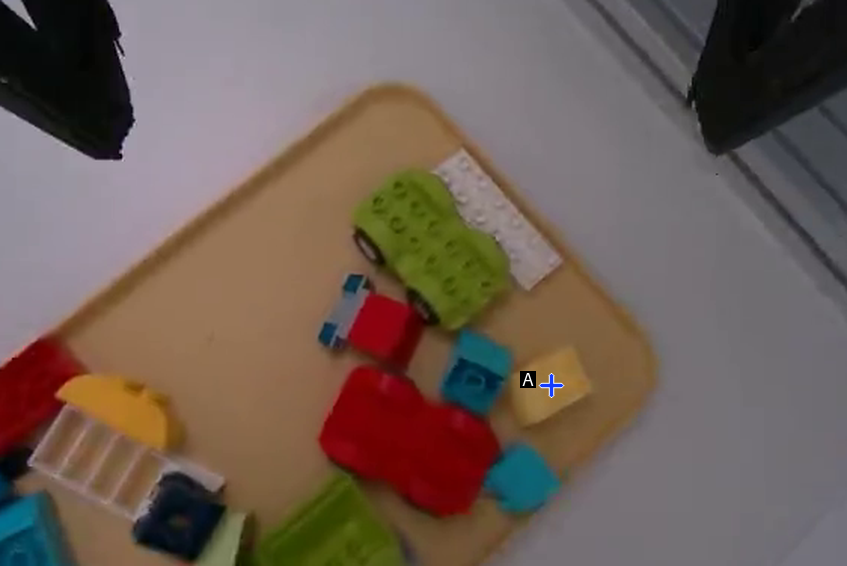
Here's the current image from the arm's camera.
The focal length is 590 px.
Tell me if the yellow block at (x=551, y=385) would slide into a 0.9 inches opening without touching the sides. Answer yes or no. No
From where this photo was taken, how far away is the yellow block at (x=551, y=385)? The range from the camera to the yellow block at (x=551, y=385) is 13.9 inches.
